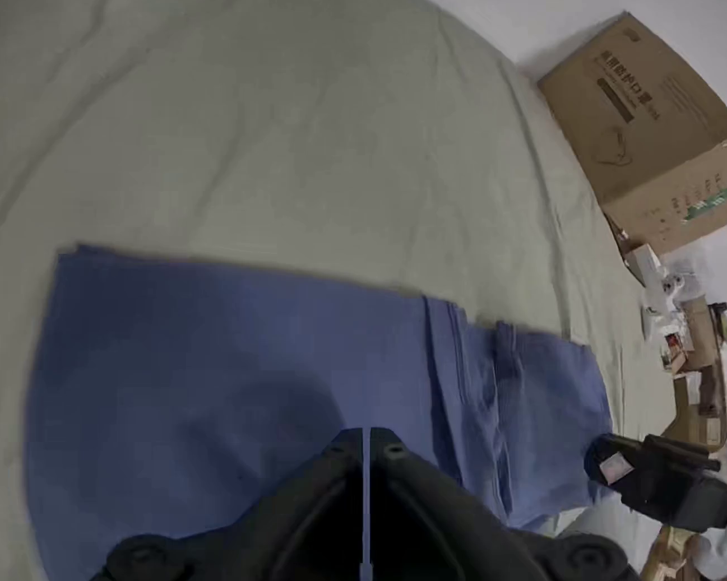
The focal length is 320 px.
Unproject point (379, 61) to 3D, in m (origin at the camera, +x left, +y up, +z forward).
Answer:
(-0.018, 0.266, 0.310)

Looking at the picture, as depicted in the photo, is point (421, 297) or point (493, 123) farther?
point (493, 123)

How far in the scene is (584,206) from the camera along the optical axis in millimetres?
540

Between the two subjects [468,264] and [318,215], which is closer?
[318,215]

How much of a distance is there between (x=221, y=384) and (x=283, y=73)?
9.49 inches

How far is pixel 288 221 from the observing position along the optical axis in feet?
0.577

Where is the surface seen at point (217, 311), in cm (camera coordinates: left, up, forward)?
(6.7, -0.9, 13.5)

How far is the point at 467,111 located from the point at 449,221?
23.0cm

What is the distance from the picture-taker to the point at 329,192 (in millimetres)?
199

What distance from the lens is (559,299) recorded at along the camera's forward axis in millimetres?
315

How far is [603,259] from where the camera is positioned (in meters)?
0.489

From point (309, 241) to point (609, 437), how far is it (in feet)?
0.796

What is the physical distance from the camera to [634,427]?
36.6 centimetres

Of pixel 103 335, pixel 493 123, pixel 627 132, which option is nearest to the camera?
pixel 103 335

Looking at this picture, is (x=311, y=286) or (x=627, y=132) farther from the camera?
(x=627, y=132)

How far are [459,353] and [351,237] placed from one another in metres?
0.101

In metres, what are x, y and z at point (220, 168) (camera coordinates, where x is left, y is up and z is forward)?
(0.083, 0.071, 0.165)

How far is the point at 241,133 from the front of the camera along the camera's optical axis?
18.0cm

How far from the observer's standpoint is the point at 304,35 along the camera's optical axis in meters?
0.261

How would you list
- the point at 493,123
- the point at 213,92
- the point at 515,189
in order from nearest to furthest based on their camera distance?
the point at 213,92 < the point at 515,189 < the point at 493,123

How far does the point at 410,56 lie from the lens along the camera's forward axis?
36.3 centimetres

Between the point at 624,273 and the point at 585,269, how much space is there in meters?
0.334

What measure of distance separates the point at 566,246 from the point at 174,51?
49.4 cm
